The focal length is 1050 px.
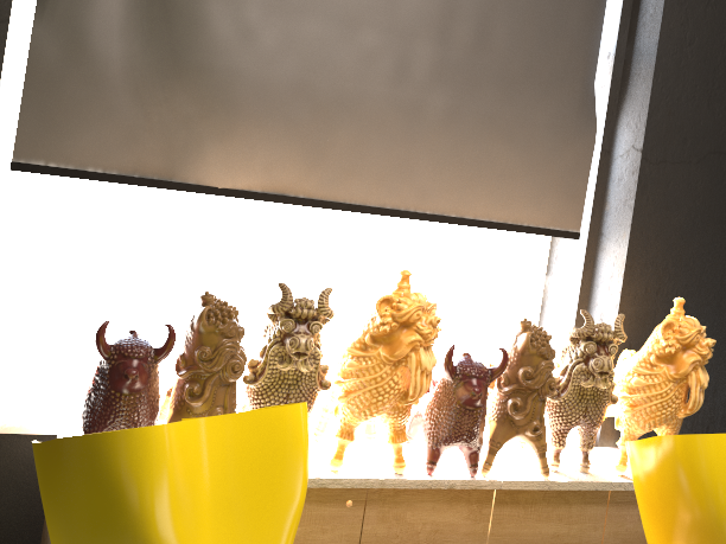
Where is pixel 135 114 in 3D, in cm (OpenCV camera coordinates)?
(-77, -53, 355)

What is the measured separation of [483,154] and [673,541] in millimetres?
1603

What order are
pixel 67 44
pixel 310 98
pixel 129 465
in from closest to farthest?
1. pixel 129 465
2. pixel 67 44
3. pixel 310 98

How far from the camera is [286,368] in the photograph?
10.5 ft

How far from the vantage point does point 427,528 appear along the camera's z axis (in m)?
3.49

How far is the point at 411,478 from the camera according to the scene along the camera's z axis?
3.41 m

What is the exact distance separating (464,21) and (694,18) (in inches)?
36.8

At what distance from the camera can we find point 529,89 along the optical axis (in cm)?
405

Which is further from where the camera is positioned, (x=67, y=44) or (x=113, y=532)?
(x=67, y=44)

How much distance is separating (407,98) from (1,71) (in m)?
1.41

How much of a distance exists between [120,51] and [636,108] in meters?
1.99

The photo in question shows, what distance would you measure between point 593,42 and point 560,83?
9.2 inches

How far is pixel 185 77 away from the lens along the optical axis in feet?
11.7

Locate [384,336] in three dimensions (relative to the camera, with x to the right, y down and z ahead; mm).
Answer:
(69, 194, 3265)

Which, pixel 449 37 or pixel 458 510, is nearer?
pixel 458 510

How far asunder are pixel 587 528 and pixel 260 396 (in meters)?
1.29

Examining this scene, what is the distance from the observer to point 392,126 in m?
3.87

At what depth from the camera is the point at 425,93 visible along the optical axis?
3895mm

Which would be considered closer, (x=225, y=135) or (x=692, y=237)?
(x=225, y=135)

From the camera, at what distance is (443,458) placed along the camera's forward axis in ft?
12.1

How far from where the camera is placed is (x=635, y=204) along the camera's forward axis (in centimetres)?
405

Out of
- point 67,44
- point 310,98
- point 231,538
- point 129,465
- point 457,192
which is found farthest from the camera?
point 457,192

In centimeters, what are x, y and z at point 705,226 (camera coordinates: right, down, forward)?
(138, -18, 418)
